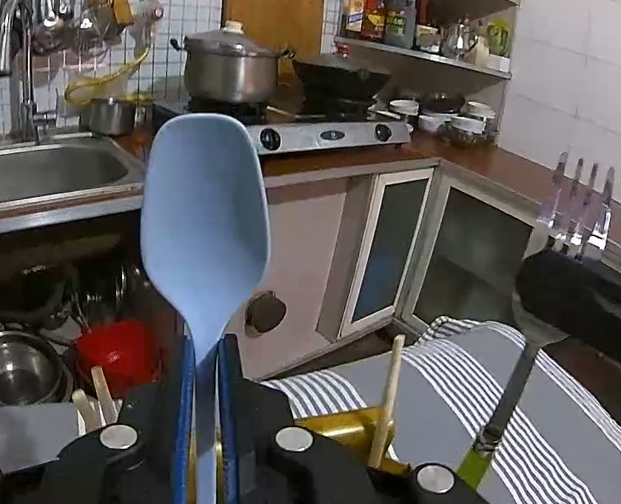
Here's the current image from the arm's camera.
Prompt: Q: distance between the surface at (310,163) and the surface at (106,294)? A rough figure will do. Say it as you would aloud.
Response: Twenty-seven inches.

Prompt: From this vantage point, how far off is the surface at (503,181)? A rough figure will do. Say it as you would aloud.
Response: Fifty-two inches.

Prompt: Which is nearer to the camera, would you say: the surface at (423,132) or the surface at (106,294)?
Response: The surface at (106,294).

Prompt: Let me check the distance from the surface at (147,476) to the surface at (164,109). A rough figure will do. Say it as you would aloud.
Response: Forty-five inches.

Prompt: Can you tell how far the surface at (164,109) is from the camera? A rough figure will do. Say it as you would aloud.
Response: Forty-three inches.

Prompt: If I'm looking through this camera, how far away is the surface at (310,163)? A rough figure will do. Say it as you would aloud.
Response: Forty-three inches.

